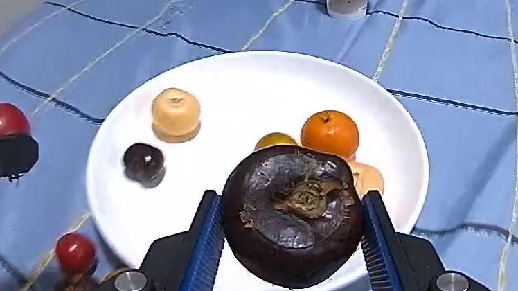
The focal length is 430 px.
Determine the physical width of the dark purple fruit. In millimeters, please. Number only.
39

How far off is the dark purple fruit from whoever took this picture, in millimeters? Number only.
110

